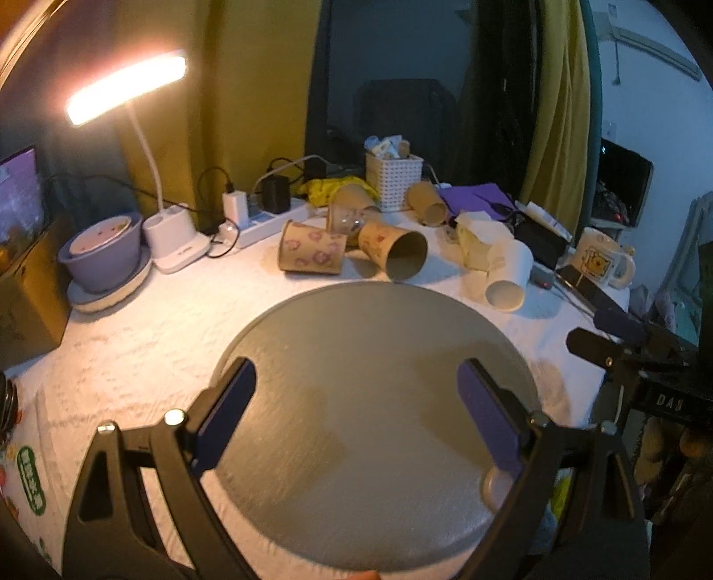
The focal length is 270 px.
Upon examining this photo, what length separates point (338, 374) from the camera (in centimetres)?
24.0

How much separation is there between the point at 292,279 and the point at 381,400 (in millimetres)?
211

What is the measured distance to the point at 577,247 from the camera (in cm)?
39.0

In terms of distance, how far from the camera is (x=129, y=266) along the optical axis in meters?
0.31

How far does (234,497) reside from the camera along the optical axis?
13.9 centimetres

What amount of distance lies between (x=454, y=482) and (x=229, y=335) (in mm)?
260

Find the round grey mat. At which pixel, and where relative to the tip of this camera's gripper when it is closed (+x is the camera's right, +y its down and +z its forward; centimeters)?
(357, 402), offset (0.3, 6.2, 8.6)

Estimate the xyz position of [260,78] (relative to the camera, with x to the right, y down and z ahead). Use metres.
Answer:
(-0.158, -0.356, 0.341)

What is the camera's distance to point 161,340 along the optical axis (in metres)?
0.25

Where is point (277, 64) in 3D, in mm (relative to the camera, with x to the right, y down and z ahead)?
(-131, -382, 337)

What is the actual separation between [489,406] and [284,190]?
47.7 cm

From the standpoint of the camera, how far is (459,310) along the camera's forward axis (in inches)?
12.38

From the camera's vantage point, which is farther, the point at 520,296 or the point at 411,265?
the point at 411,265

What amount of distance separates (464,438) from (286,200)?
46.3 centimetres

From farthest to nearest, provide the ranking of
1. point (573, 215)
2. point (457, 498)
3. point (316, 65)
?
point (573, 215), point (316, 65), point (457, 498)

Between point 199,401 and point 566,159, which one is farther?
point 566,159

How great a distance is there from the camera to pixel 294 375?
0.24m

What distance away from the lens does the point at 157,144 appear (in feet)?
0.99
